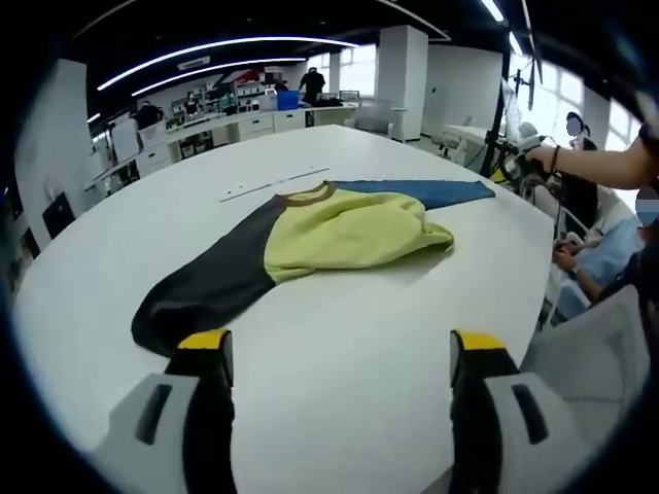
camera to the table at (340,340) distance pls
209 millimeters
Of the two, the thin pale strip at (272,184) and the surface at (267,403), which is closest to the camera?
the surface at (267,403)
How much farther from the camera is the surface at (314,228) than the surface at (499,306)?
115 millimeters
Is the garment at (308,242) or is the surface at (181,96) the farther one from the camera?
the surface at (181,96)
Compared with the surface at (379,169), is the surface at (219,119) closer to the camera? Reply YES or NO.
NO
